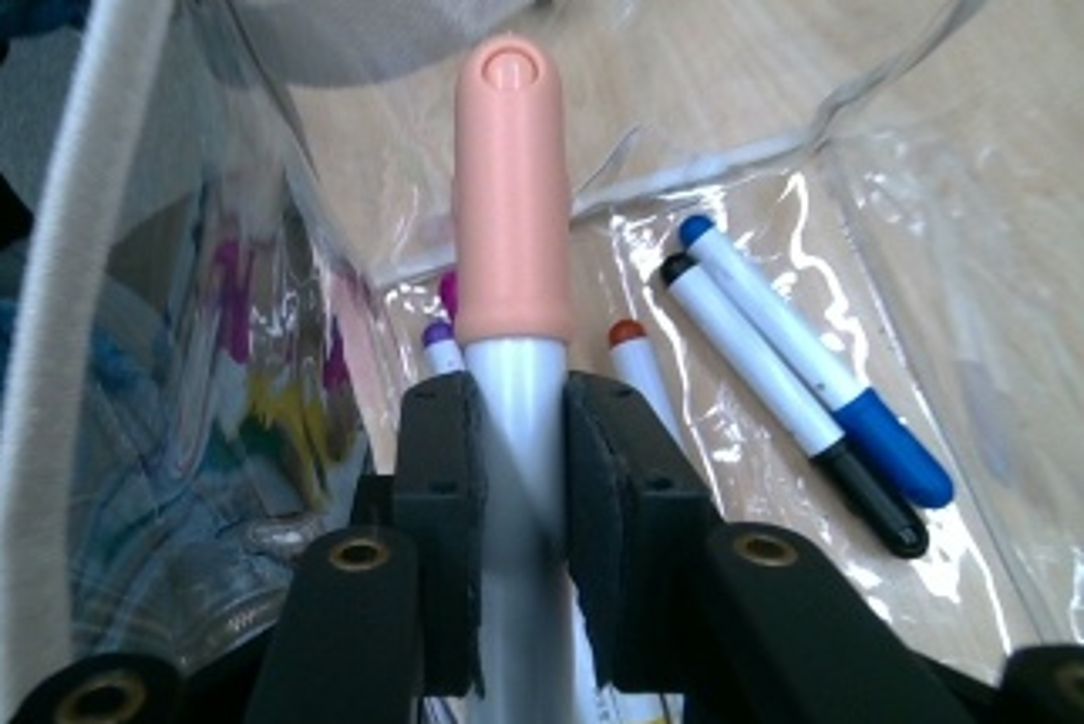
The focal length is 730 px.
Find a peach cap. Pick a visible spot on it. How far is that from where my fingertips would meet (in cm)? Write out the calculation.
Where the fingertips would meet: pixel (511, 423), depth ≈ 11.2 cm
Peach cap: pixel (513, 193), depth ≈ 11.1 cm
Ahead = object depth - fingertip depth = 11.1 - 11.2 = -0.1 cm
Right of the fingertips ≈ 0.0 cm
Down from the fingertips ≈ -3.5 cm
Total distance = √(ahead² + right² + down²) = √((-0.1)² + 0.0² + (-3.5)²) = 3.5 cm
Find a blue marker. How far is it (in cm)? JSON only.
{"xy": [880, 436], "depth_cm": 25.3}
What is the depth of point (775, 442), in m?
0.27
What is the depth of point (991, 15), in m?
0.30
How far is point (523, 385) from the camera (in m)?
0.10
